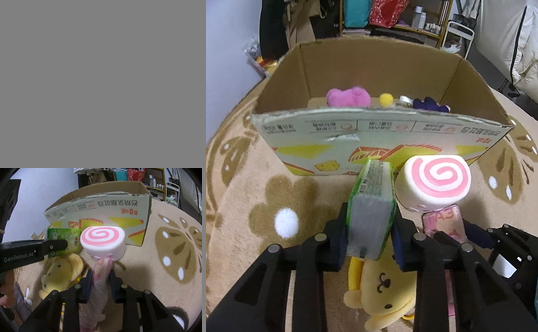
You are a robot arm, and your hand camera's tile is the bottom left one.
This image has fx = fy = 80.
Prompt: How far does the camera sit from the pink plastic-wrapped pack near x=99, y=281? I need it in centimetres. Reply in plain English.
Response: The pink plastic-wrapped pack near x=99, y=281 sits 10.8 centimetres from the camera.

Prompt: If I'm looking through this camera, how far away is the pink-swirl roll cushion near x=103, y=242? I need it in centimetres. Reply in plain English.
Response: The pink-swirl roll cushion near x=103, y=242 sits 11.6 centimetres from the camera.

Prompt: how far away is the yellow dog plush near x=62, y=267 from the pink-swirl roll cushion near x=103, y=242
I need it in centimetres. Reply in plain English.
Response: Going straight from the pink-swirl roll cushion near x=103, y=242 to the yellow dog plush near x=62, y=267 covers 8.2 centimetres.

Prompt: What's the camera's distance to the open cardboard box near x=101, y=209? I need it in centimetres. Reply in plain English.
Response: The distance from the camera to the open cardboard box near x=101, y=209 is 10.9 centimetres.

Prompt: Tell me which of the yellow dog plush near x=62, y=267 and the point at x=71, y=196 is more distant from the lens. Reply in plain English.
Response: Comparing how far the yellow dog plush near x=62, y=267 and the point at x=71, y=196 are from the camera, the farther is the point at x=71, y=196.

Prompt: distance from camera to the point at x=111, y=261? I need it in centimetres. Reply in plain English.
Response: The camera is separated from the point at x=111, y=261 by 12.6 centimetres.

Prompt: Which one is more distant from the lens: the point at x=151, y=247 or the point at x=76, y=210? Reply in plain English.
Response: Of the point at x=151, y=247 and the point at x=76, y=210, the more remote from the camera is the point at x=151, y=247.

Prompt: Do you think the point at x=103, y=284 or the point at x=68, y=214 is closer to the camera? Reply in plain English.
Response: Weighing the point at x=103, y=284 against the point at x=68, y=214 for camera distance, the nearer is the point at x=103, y=284.

